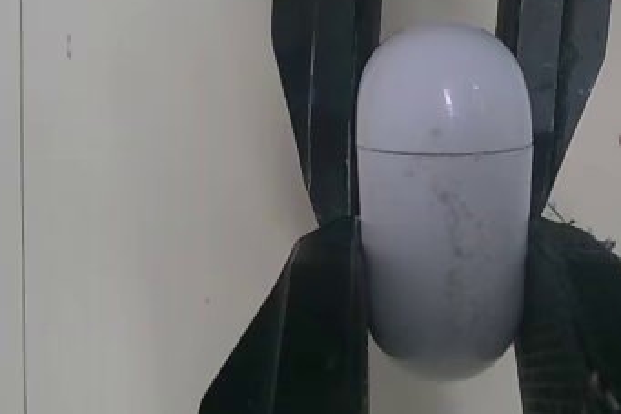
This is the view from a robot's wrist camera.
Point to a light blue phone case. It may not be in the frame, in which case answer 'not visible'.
not visible
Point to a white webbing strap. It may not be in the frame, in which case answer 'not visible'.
not visible
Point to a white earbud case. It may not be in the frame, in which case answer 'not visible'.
(441,221)
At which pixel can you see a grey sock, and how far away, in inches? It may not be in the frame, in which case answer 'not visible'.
not visible
